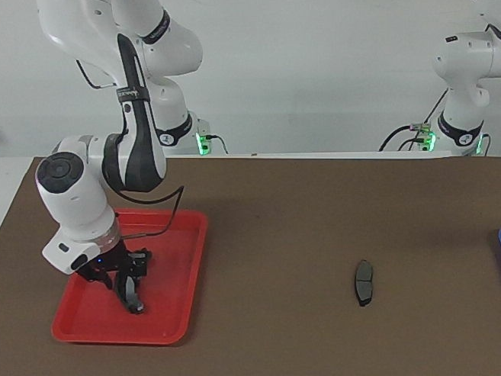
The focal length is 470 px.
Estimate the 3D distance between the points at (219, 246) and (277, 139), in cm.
103.8
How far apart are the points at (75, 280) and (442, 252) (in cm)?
80.4
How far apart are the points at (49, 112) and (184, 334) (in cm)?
138.2
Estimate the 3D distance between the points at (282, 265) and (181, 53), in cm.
54.8
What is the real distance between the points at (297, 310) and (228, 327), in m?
0.147
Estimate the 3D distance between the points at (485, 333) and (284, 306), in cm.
41.7
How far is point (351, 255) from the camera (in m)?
1.071
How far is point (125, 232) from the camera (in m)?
1.089
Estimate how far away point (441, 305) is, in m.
0.995
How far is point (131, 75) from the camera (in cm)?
76.7
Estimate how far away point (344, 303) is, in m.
0.992
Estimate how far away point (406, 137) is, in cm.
142.9
